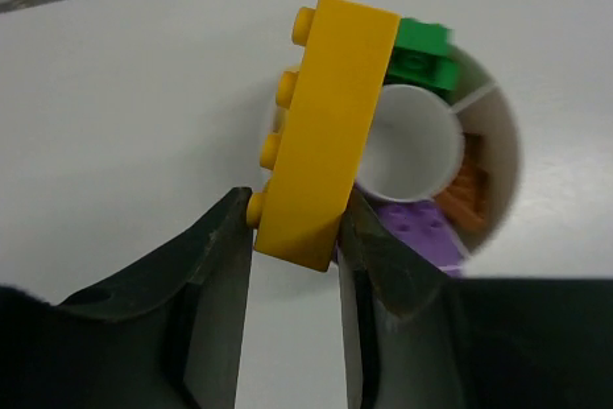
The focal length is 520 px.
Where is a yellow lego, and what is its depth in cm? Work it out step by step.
Position in the image: (311, 155)
Edges: (282, 257), (352, 3)
Apparent size = sqrt((352 - 282)^2 + (257 - 3)^2) = 263 px
Actual size: about 6.2 cm
Depth = focal length * actual size / apparent size = 520 * 6.2 / 263 = 12.3 cm
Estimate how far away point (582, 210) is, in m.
0.38
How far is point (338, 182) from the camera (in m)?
0.12
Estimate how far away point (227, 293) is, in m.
0.10
